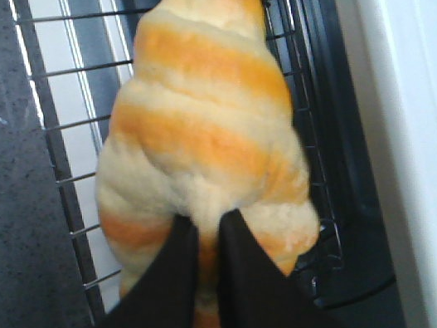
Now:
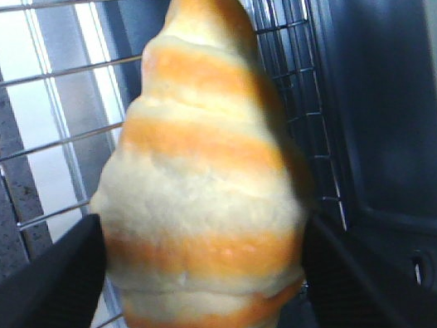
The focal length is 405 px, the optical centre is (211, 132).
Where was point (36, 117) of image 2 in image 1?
[72, 108]
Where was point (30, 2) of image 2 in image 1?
[69, 16]
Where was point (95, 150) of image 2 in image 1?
hidden
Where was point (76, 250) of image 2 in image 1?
on the gripper
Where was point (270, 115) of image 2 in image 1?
moved
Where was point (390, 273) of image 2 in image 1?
on the gripper
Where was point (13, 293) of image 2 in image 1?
on the gripper
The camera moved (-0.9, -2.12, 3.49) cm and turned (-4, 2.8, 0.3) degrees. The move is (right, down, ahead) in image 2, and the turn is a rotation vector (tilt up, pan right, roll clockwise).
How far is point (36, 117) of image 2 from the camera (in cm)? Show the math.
Match in image 1: (72, 108)
Lens distortion: small
Corrected for the turn = (72, 108) rotated by (4, -2.8, -0.3) degrees = (48, 80)
Shift in y = 80 - 117 = -37 px
Pixels from centre = 80 - 132 = -52 px
Depth = (focal length * move down - pixels from centre * move ahead) / shift = (405 * (-2.12) - (-52) * 3.49) / (-37) = (-858.6 - (-181.48)) / (-37) = -677.12 / (-37) = 18.3 cm
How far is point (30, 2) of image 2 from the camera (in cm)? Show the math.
Match in image 1: (69, 16)
Lens distortion: small
Corrected for the turn = (69, 16) rotated by (4, -2.8, -0.3) degrees = (42, -17)
Shift in y = -17 - 2 = -19 px
Pixels from centre = -17 - 132 = -149 px
Depth = (focal length * move down - pixels from centre * move ahead) / shift = (405 * (-2.12) - (-149) * 3.49) / (-19) = (-858.6 - (-520.01)) / (-19) = -338.59 / (-19) = 17.8 cm
